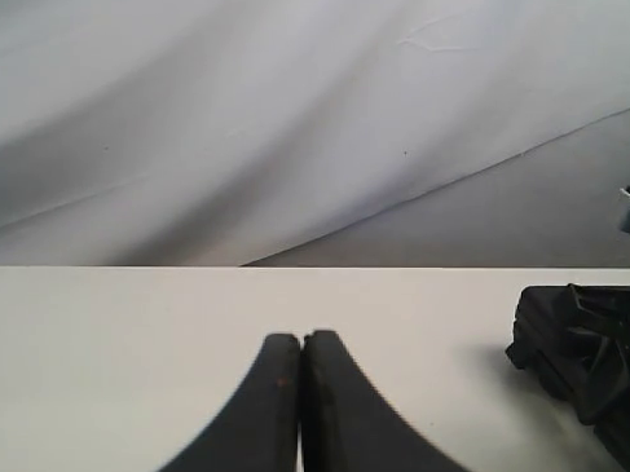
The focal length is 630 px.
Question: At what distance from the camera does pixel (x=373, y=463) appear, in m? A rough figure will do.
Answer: 0.07 m

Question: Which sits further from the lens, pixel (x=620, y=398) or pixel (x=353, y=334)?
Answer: Pixel (x=353, y=334)

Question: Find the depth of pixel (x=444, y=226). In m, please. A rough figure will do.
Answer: 0.99 m

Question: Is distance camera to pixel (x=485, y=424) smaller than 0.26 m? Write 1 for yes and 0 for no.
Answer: 0

